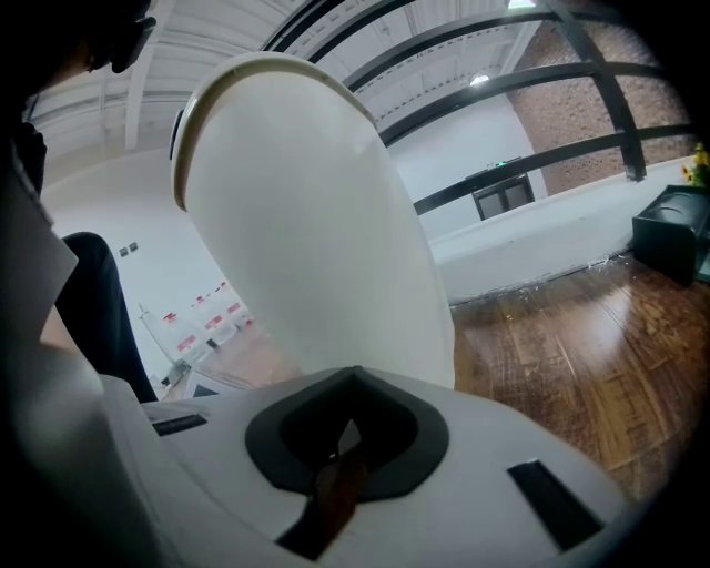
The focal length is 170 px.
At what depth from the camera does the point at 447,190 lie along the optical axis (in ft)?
1.097

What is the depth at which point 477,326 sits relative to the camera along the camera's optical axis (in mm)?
272

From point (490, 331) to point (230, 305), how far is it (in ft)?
7.540

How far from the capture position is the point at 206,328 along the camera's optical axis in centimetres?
149.2

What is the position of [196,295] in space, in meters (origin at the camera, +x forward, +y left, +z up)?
(1.516, 1.800, -0.160)

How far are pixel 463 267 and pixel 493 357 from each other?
0.196 meters

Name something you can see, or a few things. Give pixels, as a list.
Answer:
- bin [311, 232]

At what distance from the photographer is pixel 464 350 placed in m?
0.249

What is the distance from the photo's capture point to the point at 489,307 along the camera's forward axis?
290 millimetres

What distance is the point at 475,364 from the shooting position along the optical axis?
8.47 inches

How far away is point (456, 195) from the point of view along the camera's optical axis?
1.077 feet

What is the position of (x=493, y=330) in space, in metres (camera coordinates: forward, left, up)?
(0.246, -0.250, -0.087)

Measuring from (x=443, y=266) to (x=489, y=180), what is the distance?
221 millimetres

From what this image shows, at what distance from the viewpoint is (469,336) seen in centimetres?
26.5

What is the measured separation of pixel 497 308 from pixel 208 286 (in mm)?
2428
